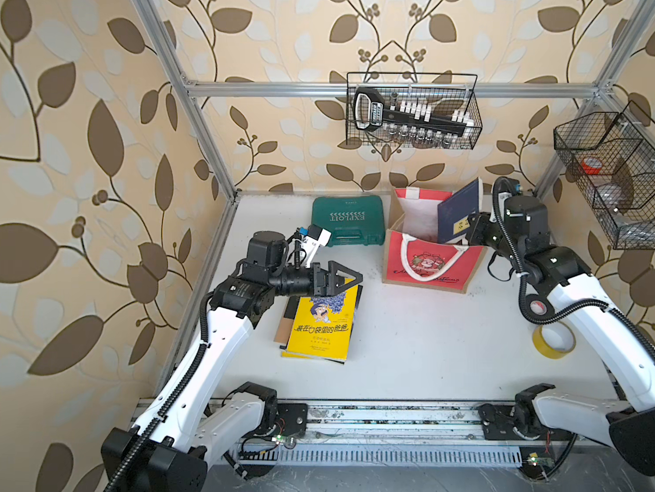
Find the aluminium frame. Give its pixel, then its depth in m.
(194, 89), 0.924 m
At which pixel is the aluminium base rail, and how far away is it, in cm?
(360, 432), 73.7 cm
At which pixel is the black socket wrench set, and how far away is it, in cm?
(410, 118), 84.4 cm
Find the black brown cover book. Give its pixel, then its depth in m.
(281, 335), 0.792 m
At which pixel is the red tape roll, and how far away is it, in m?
(590, 165), 0.816 m
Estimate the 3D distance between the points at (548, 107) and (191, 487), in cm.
119.3
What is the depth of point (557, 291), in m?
0.496
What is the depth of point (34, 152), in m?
0.539
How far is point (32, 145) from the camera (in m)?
0.539
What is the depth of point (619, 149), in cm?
82.2
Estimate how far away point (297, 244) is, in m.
0.639
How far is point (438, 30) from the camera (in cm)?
81.8
